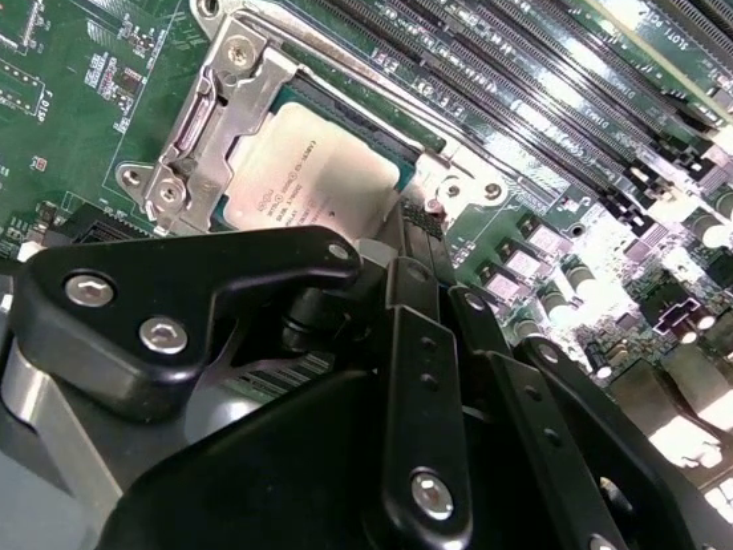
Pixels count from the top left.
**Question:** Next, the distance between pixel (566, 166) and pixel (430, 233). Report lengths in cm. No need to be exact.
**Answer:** Best guess: 5 centimeters.

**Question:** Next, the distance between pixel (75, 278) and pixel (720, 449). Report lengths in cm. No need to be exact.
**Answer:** Best guess: 20 centimeters.

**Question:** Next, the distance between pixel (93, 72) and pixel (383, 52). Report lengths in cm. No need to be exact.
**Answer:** Best guess: 8 centimeters.

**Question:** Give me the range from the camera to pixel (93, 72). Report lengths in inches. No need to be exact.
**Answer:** I'd say 6 inches.

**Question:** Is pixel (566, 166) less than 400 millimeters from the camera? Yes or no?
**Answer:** Yes

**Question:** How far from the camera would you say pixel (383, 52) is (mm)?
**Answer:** About 137 millimeters.

